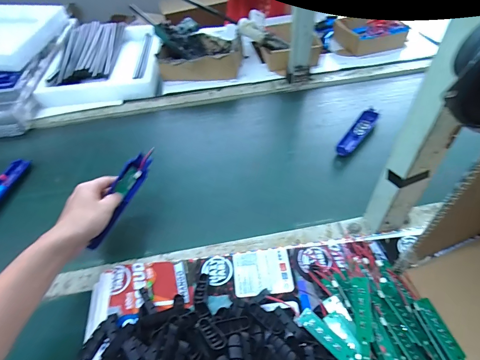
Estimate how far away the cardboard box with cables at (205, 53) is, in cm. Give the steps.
Endpoints: (156, 54), (242, 60)
Actual size ~ 24.2 cm
Size in pixels = sqrt((242 - 156)**2 + (60 - 54)**2) = 86 px
Focal length ~ 300 px
Distance from the camera = focal length * actual size / size in pixels = 300 * 24.2 / 86 = 84.4 cm
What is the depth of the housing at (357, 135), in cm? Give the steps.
Endpoints: (376, 111), (339, 156)
Actual size ~ 12.3 cm
Size in pixels = sqrt((376 - 339)**2 + (156 - 111)**2) = 58 px
Distance from the camera = focal length * actual size / size in pixels = 300 * 12.3 / 58 = 63.6 cm
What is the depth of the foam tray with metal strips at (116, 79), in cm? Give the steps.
Endpoints: (34, 90), (158, 78)
Actual size ~ 35.8 cm
Size in pixels = sqrt((158 - 34)**2 + (90 - 78)**2) = 125 px
Distance from the camera = focal length * actual size / size in pixels = 300 * 35.8 / 125 = 85.9 cm
